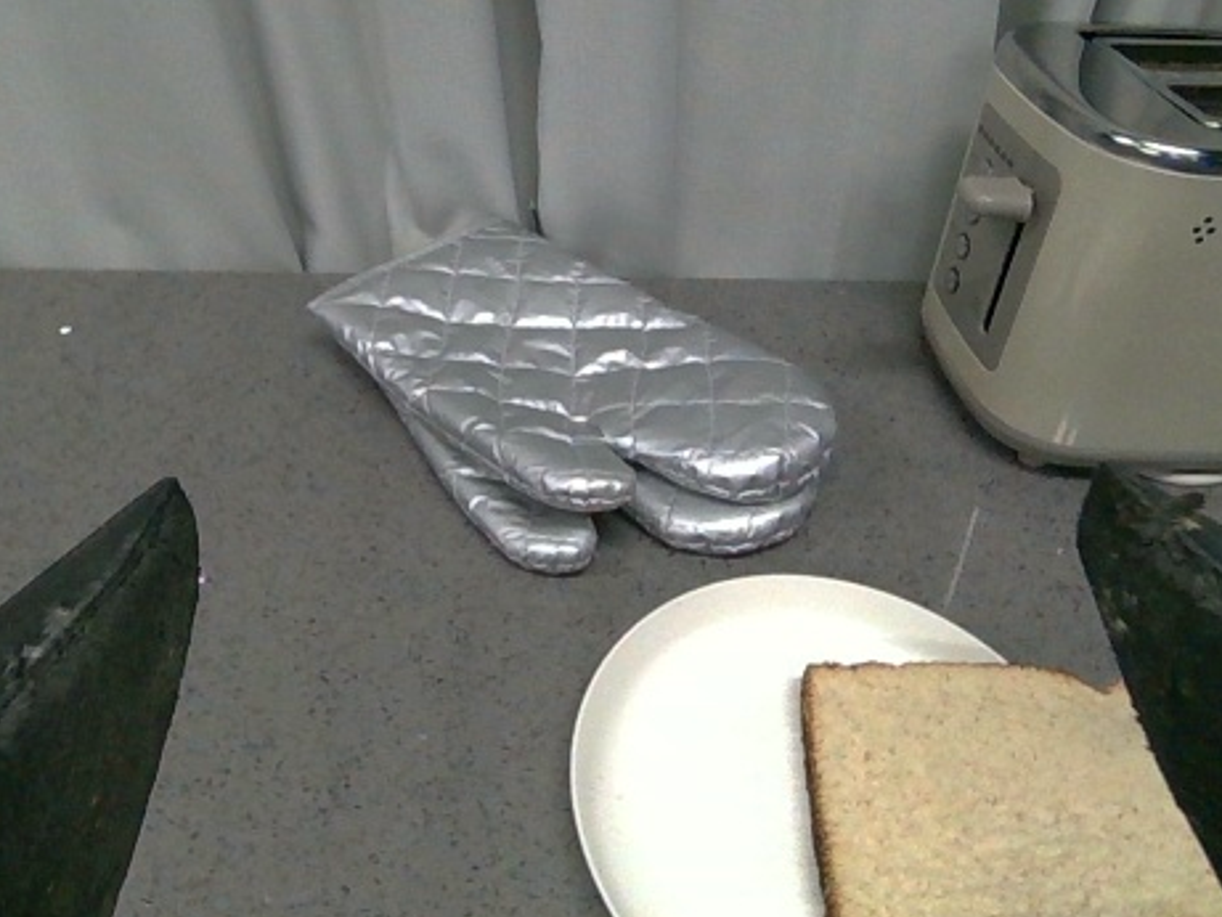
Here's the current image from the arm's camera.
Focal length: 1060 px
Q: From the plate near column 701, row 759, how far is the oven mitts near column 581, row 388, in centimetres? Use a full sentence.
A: The Euclidean distance from the plate near column 701, row 759 to the oven mitts near column 581, row 388 measures 19.8 cm.
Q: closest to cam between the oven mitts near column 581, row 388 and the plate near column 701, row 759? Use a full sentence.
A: Comparing how far the oven mitts near column 581, row 388 and the plate near column 701, row 759 are from the camera, the nearer is the plate.
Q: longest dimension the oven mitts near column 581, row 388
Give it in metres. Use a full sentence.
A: The estimated length of the oven mitts near column 581, row 388 is 0.281 m.
